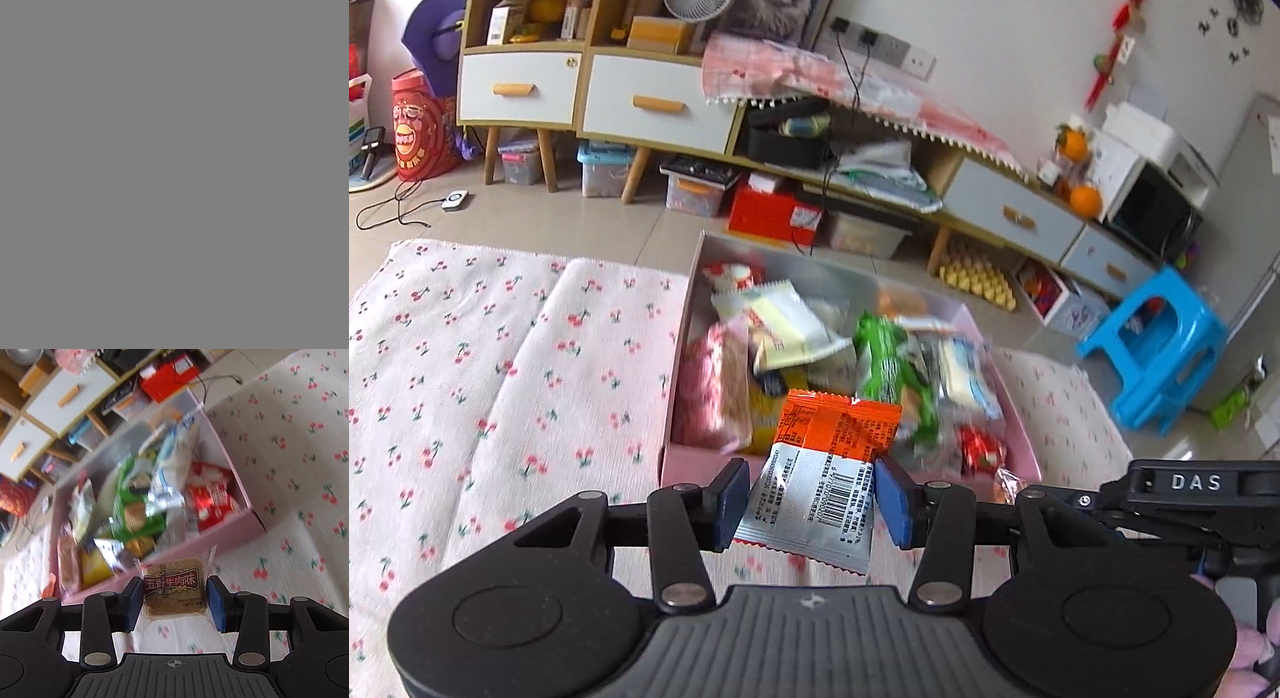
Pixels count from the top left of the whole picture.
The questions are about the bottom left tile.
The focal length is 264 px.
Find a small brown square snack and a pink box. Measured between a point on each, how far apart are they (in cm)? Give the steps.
Small brown square snack: pixel (175, 590), depth ≈ 12.6 cm
Pink box: pixel (203, 537), depth ≈ 19.7 cm
Offset in the image plane ≈ 3.0 cm
Depth offset = 19.7 - 12.6 = 7.1 cm
Straight-line distance = √(offset in the image plane² + depth offset²) = √(3.0² + 7.1²) = 7.7 cm
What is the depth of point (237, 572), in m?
0.215
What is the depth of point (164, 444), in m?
0.256
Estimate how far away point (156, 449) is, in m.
0.284
